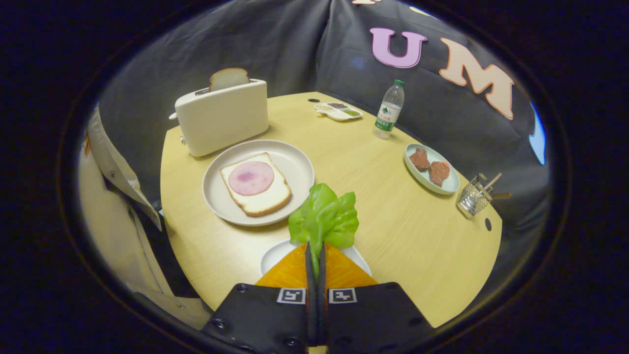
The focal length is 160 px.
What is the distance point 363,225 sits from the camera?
0.27 metres

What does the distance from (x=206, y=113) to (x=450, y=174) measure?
2.191ft

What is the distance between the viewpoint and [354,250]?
0.22m

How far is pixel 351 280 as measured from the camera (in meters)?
0.08

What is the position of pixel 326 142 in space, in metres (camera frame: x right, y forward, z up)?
(0.020, 0.418, 0.126)

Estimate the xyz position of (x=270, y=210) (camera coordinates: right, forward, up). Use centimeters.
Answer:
(-7.6, 24.0, -4.8)

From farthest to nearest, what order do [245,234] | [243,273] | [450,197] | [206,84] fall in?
[206,84]
[450,197]
[245,234]
[243,273]

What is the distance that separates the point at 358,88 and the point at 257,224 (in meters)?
0.83

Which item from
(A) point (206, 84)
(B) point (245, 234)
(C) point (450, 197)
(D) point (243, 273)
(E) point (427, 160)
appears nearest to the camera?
(D) point (243, 273)

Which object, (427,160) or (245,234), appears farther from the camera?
(427,160)

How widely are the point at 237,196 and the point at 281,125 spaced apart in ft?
1.01

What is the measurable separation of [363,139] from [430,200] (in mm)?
279

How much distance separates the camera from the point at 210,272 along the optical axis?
0.556 ft

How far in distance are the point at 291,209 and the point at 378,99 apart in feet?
2.38

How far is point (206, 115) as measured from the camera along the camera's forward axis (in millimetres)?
247

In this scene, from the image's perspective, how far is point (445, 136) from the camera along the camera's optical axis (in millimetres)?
486

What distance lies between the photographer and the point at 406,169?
0.39 metres

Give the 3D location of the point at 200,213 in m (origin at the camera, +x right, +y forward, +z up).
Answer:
(-0.216, 0.233, -0.062)

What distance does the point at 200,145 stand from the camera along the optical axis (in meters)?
0.29

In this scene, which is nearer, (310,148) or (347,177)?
(347,177)

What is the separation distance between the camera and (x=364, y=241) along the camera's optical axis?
24.5cm

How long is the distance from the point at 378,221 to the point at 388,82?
2.277 feet
